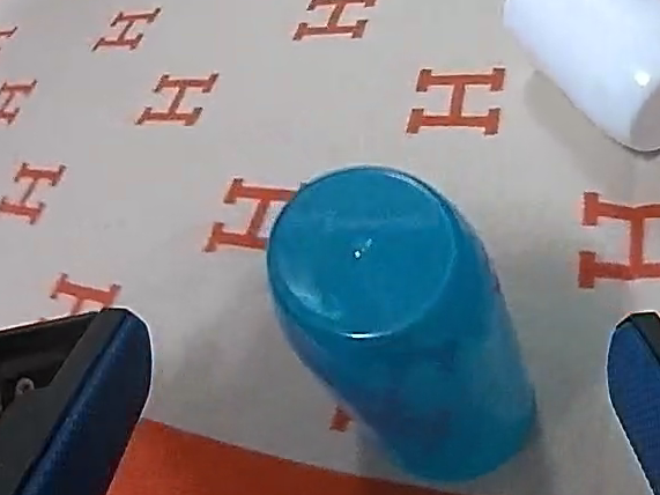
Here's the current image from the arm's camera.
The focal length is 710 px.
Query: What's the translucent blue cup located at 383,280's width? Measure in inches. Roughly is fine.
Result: Approx. 2 inches.
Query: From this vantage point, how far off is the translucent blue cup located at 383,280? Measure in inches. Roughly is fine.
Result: Approx. 7 inches.
